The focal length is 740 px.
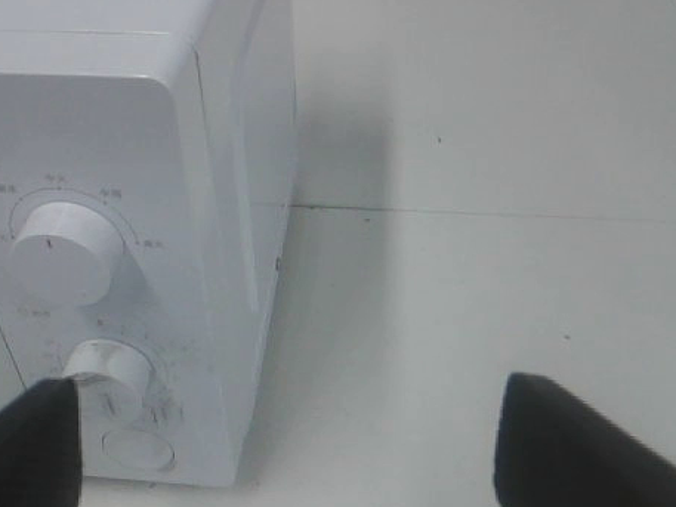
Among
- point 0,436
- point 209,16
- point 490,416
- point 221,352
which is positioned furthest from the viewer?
point 490,416

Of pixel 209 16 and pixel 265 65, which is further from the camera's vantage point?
pixel 265 65

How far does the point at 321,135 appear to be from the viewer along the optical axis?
648 millimetres

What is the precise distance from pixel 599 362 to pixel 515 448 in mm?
377

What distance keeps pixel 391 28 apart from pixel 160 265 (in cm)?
59.0

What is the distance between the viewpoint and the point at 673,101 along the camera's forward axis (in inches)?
27.06

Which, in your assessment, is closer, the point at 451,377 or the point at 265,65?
the point at 265,65

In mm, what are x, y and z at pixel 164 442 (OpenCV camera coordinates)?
(-84, 92, 357)

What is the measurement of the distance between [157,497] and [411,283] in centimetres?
21.9

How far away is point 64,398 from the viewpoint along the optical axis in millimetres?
109

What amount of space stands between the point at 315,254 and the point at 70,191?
0.29 meters

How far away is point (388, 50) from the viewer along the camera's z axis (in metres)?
0.76

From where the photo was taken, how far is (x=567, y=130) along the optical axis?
0.65 m

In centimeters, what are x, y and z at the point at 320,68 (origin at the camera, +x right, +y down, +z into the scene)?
(-1.8, -18.5, 73.6)

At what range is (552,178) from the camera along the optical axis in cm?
60.2

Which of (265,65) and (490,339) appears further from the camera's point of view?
(490,339)

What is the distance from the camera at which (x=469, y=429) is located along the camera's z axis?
1.404 ft

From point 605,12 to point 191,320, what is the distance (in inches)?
27.21

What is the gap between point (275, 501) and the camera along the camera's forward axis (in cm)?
39.3

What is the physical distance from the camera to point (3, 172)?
9.90 inches

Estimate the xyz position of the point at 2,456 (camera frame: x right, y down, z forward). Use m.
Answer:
(-0.041, 0.025, 0.088)

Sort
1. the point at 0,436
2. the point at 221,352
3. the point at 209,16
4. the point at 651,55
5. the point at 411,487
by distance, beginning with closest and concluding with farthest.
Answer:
1. the point at 0,436
2. the point at 209,16
3. the point at 221,352
4. the point at 411,487
5. the point at 651,55

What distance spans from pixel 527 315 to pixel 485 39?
1.268 feet
